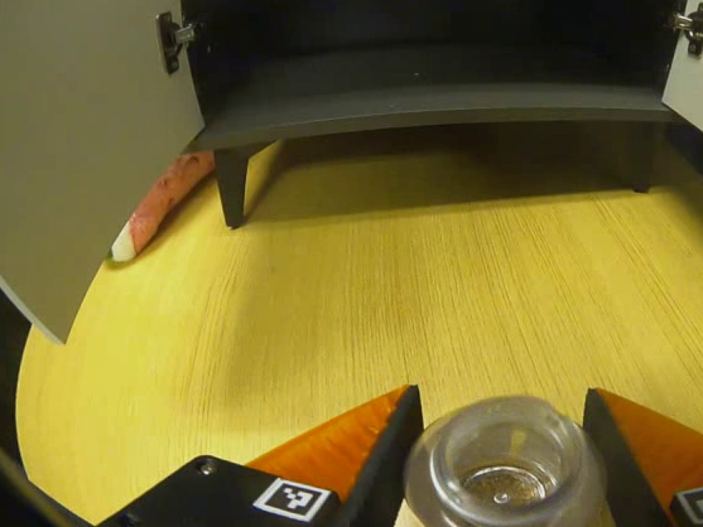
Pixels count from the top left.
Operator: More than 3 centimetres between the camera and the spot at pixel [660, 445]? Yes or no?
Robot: Yes
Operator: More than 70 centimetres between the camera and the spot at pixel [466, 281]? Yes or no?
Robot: No
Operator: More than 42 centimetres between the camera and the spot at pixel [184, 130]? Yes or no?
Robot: No
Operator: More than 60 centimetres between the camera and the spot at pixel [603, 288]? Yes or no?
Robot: No
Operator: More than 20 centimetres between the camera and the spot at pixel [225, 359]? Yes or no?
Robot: Yes
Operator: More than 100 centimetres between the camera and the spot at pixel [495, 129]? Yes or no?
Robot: No
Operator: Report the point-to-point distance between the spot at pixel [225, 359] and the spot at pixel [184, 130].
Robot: 19.4 centimetres
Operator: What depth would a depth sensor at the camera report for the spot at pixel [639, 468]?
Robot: 7.6 centimetres
